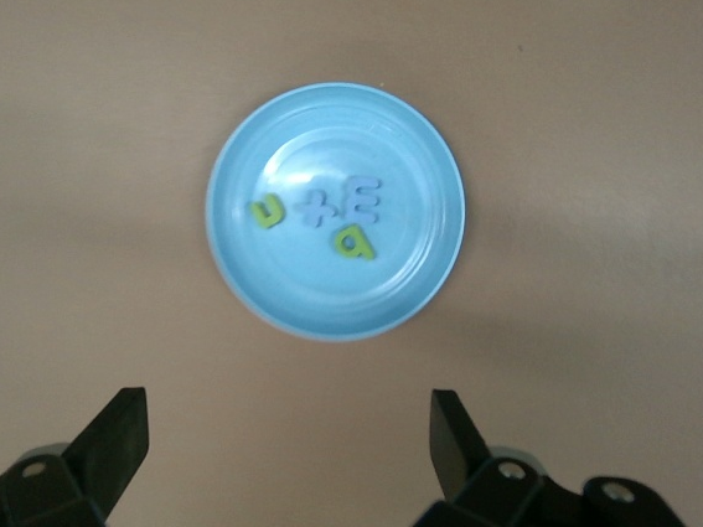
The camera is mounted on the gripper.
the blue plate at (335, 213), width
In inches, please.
Close to 7.9 inches.

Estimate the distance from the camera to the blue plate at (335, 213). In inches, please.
Close to 15.3 inches.

